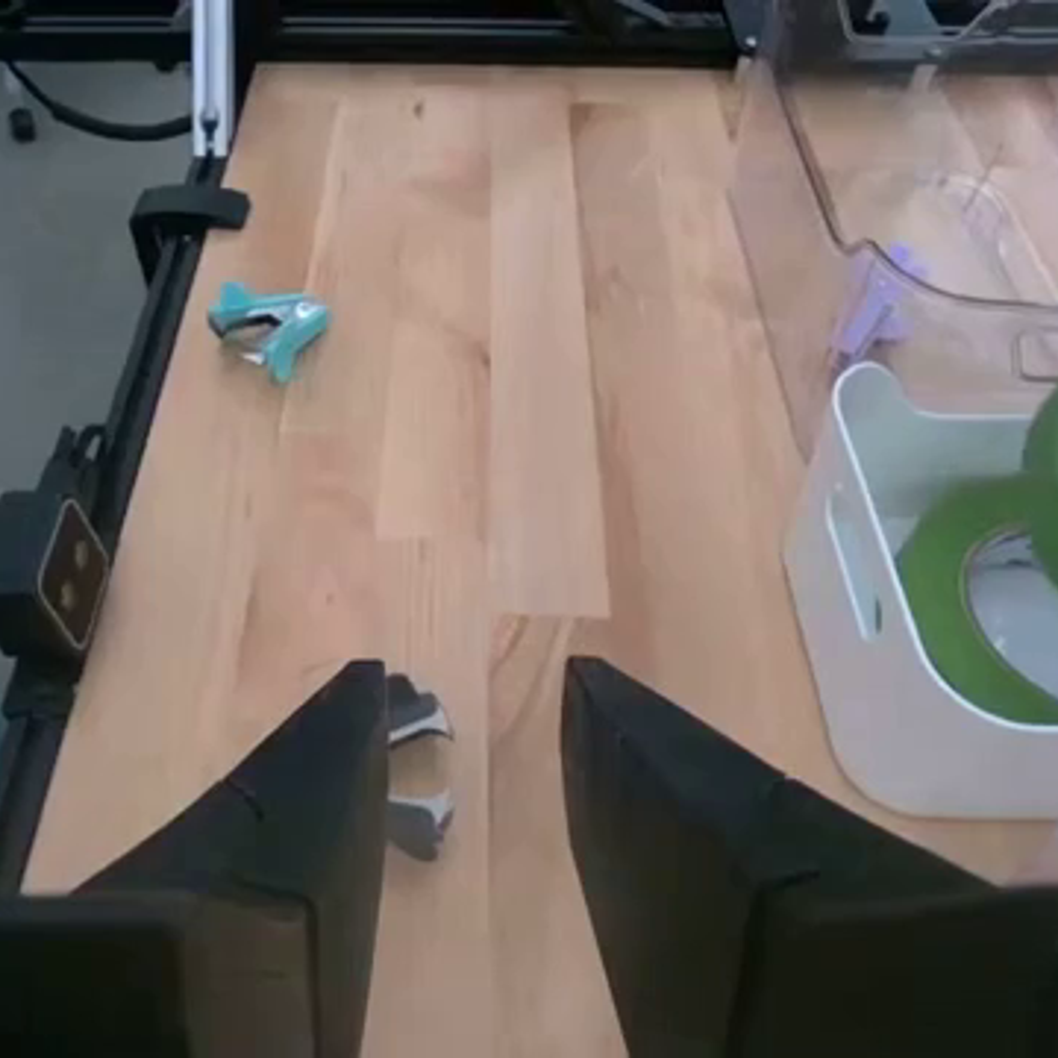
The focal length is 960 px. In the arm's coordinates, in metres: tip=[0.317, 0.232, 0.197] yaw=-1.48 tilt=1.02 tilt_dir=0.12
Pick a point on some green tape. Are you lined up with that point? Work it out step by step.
Green tape: at (974, 518)
Going straight down, the gripper lands at: (458, 1046)
Gap right in the image: about 0.197 m
Gap up in the image: about 0.170 m
Image right, in the arm's axes = (cos(yaw), sin(yaw)) = (cos(-1.48), sin(-1.48)) = (0.091, -0.996)
Image up, in the arm's axes = (-sin(yaw), cos(yaw)) = (0.996, 0.091)
Move = gap right * image right + gap up * image up = 0.197 * (0.091, -0.996) + 0.170 * (0.996, 0.091) = (0.187, -0.181) m
Goal = tip + move = (0.317, 0.232) + (0.187, -0.181) = (0.504, 0.051) m
Length of the move = sqrt(0.187^2 + (-0.181)^2) = 0.260 m
Lined up (within 0.02 m)? 0.260 >= 0.02, so no
